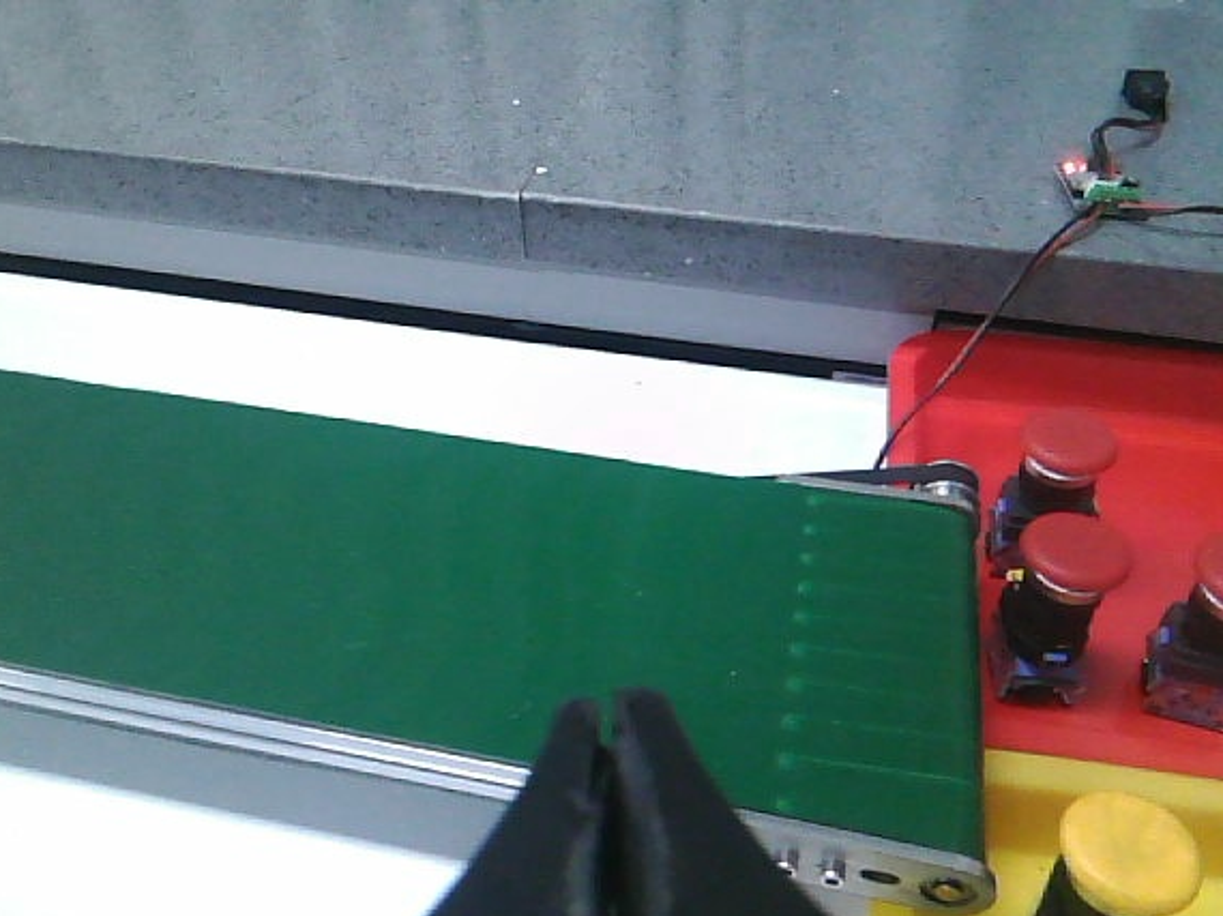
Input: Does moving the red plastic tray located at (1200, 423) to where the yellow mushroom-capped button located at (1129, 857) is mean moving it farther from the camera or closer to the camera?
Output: closer
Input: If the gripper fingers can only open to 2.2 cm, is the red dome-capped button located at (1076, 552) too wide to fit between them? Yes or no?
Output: yes
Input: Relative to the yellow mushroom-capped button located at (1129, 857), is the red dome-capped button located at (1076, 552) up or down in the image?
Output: up
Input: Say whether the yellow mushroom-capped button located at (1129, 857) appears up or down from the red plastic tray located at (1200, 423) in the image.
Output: down
